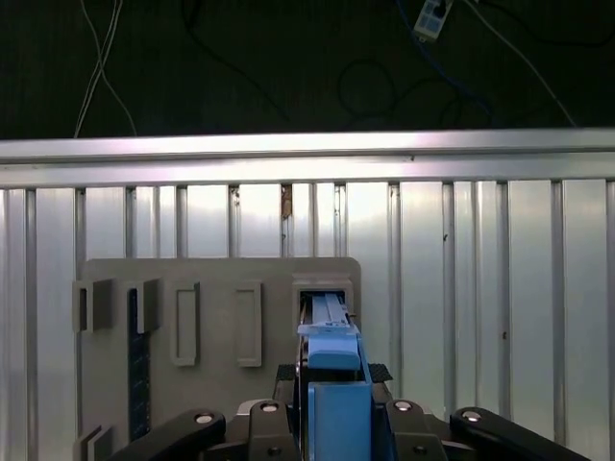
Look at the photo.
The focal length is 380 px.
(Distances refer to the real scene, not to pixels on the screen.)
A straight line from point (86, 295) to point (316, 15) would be 43.7 in long.
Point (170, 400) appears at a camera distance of 11.0 in.
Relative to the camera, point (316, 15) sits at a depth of 44.0 in.
